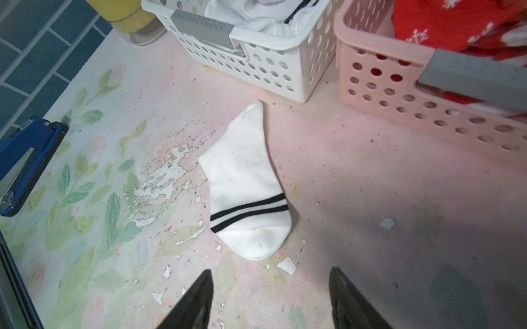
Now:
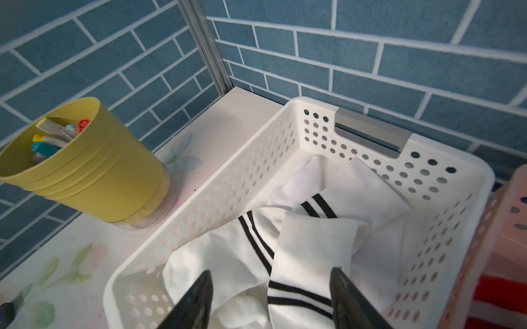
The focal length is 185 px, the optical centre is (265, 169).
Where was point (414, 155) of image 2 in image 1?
out of view
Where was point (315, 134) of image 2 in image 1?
out of view
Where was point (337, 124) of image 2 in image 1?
out of view
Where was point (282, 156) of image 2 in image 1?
out of view
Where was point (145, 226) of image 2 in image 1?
[153, 33]
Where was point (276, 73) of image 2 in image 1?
out of view
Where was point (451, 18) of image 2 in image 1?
out of view
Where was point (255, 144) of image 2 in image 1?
out of view
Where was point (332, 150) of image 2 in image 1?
out of view
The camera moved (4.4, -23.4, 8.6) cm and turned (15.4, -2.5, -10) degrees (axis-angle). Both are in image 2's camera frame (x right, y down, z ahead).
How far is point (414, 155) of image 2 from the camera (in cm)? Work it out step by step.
In image 1: out of view, so can't triangulate
Estimated depth ≈ 19.1 cm
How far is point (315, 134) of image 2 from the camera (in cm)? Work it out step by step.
In image 1: out of view, so can't triangulate
Estimated depth ≈ 26.3 cm
